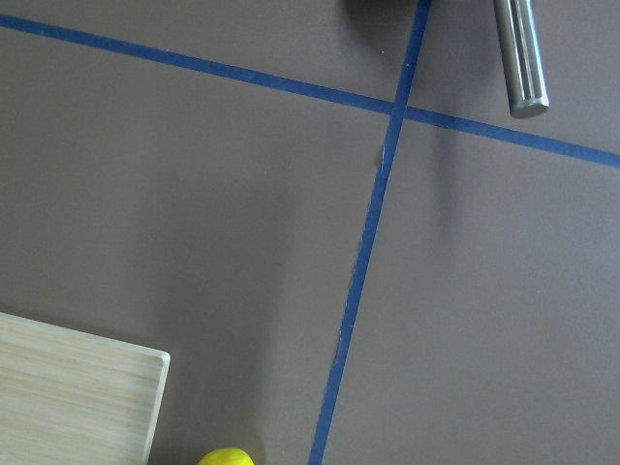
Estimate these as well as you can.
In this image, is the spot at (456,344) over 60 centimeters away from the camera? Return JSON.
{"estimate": false}
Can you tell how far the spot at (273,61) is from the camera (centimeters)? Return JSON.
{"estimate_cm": 35.4}
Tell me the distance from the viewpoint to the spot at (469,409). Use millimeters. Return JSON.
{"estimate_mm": 350}
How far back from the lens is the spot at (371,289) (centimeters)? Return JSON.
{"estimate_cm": 35.2}
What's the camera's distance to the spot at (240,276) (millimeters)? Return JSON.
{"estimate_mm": 353}
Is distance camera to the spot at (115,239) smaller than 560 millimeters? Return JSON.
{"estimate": true}
